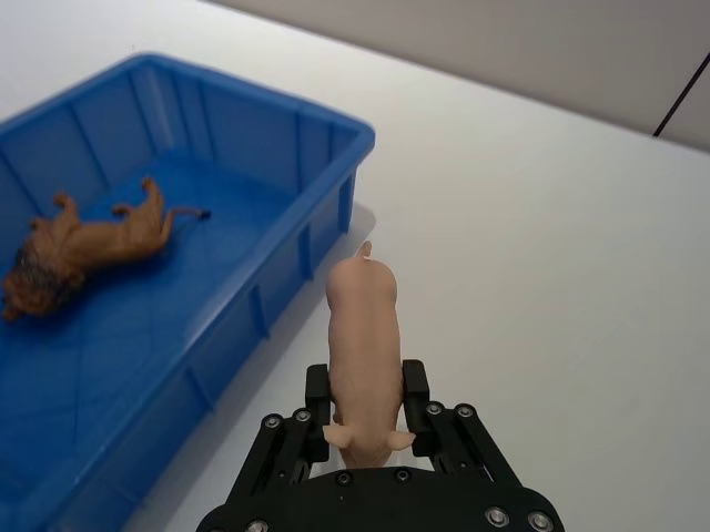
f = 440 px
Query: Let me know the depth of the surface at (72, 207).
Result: Roughly 9.8 in
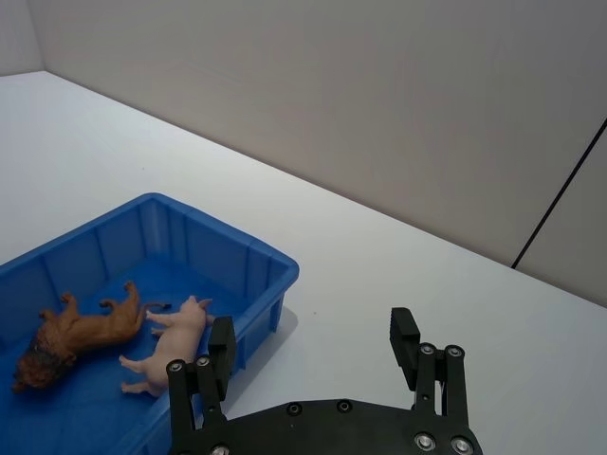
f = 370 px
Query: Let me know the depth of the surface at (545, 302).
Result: Roughly 16.6 in
